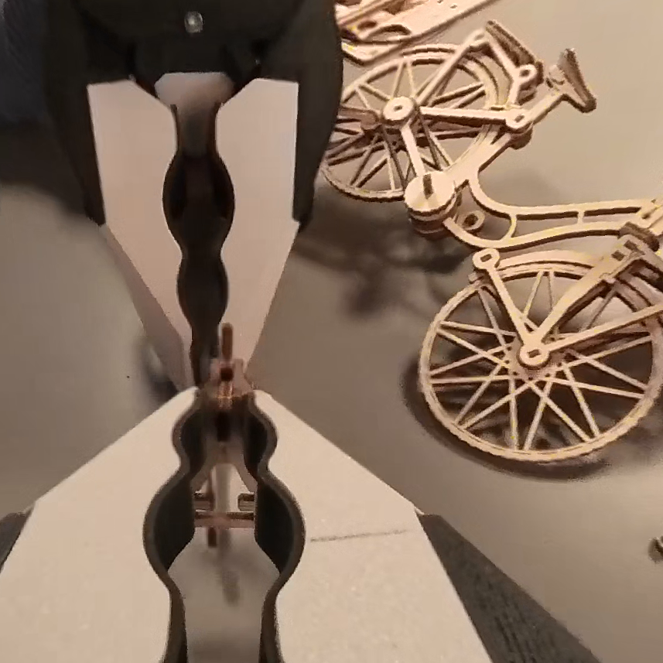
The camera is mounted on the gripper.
What depth would a depth sensor at the camera report for the built wooden bicycle model at (554, 321)? Answer in a sentence. The camera is 20.1 cm from the built wooden bicycle model at (554, 321).
Which lies at the greater depth: point (56, 495) or point (574, 295)? Answer in a sentence. My answer is point (574, 295).
Pick the farther one: point (83, 498) or point (506, 247). Answer in a sentence. It would be point (506, 247).
